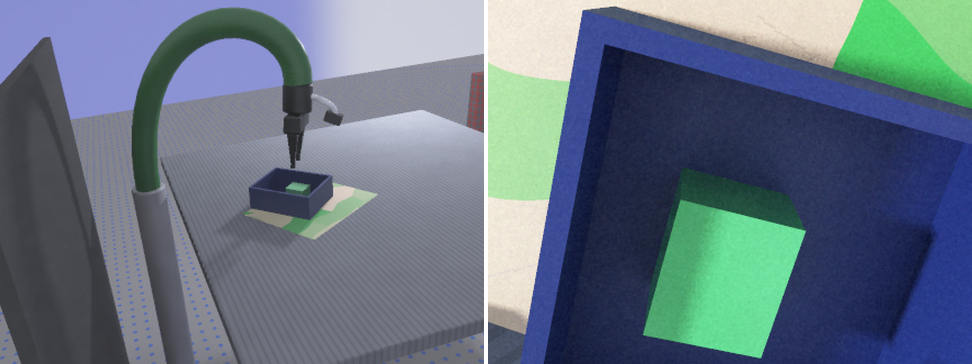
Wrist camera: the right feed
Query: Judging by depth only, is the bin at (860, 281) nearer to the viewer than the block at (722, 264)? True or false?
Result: False.
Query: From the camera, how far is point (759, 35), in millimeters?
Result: 191 millimeters.
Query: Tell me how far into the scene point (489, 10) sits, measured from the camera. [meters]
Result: 0.184 meters.
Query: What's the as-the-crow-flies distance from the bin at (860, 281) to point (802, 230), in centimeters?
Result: 5.8 centimeters.
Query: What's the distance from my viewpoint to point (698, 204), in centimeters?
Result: 16.9 centimeters.
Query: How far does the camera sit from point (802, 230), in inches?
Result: 6.8 inches.
